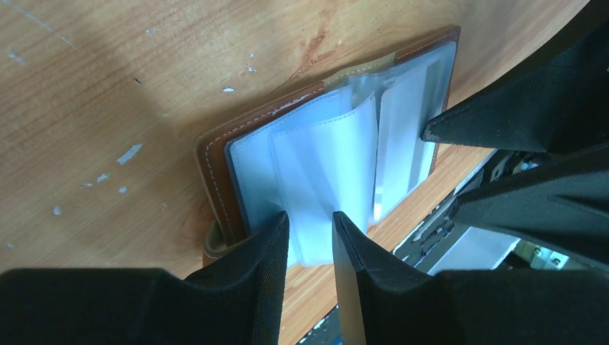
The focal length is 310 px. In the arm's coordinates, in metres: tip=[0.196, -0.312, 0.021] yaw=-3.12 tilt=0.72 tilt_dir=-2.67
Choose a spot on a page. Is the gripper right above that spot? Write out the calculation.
Page: at (326, 151)
Spot straight below the gripper: (308, 214)
Offset right in the picture ≈ 0.008 m
Offset up in the picture ≈ 0.033 m
Picture right, in the arm's axes = (cos(yaw), sin(yaw)) = (cos(-3.12), sin(-3.12)) = (-1.000, -0.022)
Picture up, in the arm's axes = (-sin(yaw), cos(yaw)) = (0.022, -1.000)
Move = offset right × picture right + offset up × picture up = 0.008 × (-1.000, -0.022) + 0.033 × (0.022, -1.000) = (-0.007, -0.033) m
New position = tip + move = (0.196, -0.312) + (-0.007, -0.033) = (0.189, -0.345) m
Length of the move = √((-0.007)² + (-0.033)²) = 0.034 m
Lined up (within 0.02 m)? 0.034 ≥ 0.02, so no
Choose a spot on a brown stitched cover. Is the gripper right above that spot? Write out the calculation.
Brown stitched cover: at (210, 156)
Spot straight below the gripper: (308, 214)
Offset right in the picture ≈ -0.041 m
Offset up in the picture ≈ 0.045 m
Picture right, in the arm's axes = (cos(yaw), sin(yaw)) = (cos(-3.12), sin(-3.12)) = (-1.000, -0.022)
Picture up, in the arm's axes = (-sin(yaw), cos(yaw)) = (0.022, -1.000)
Move = offset right × picture right + offset up × picture up = -0.041 × (-1.000, -0.022) + 0.045 × (0.022, -1.000) = (0.042, -0.044) m
New position = tip + move = (0.196, -0.312) + (0.042, -0.044) = (0.238, -0.356) m
Length of the move = √(0.042² + (-0.044)²) = 0.061 m
Lined up (within 0.02 m)? 0.061 ≥ 0.02, so no
